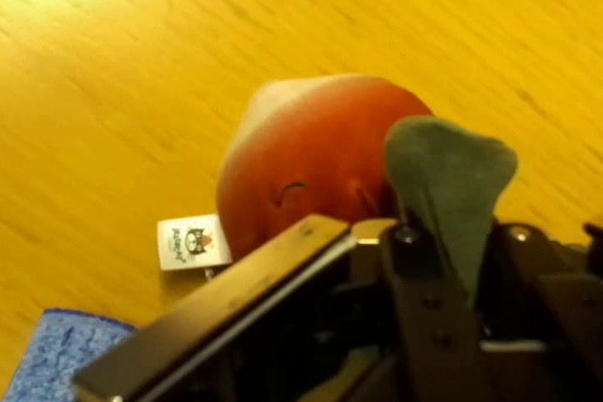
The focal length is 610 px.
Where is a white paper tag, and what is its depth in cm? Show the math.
Position in the image: (195, 243)
Opposite edges: (189, 216), (196, 269)
Size in the image = √((196 − 189)² + (269 − 216)²) = 53 px
Actual size ≈ 2.0 cm
Depth = focal length × actual size ÷ size in the image = 610 × 2.0 ÷ 53 = 23.0 cm
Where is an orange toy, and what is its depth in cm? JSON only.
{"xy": [328, 156], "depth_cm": 16.0}
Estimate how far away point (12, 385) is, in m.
0.201
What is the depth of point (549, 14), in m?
0.261
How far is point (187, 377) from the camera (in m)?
0.088
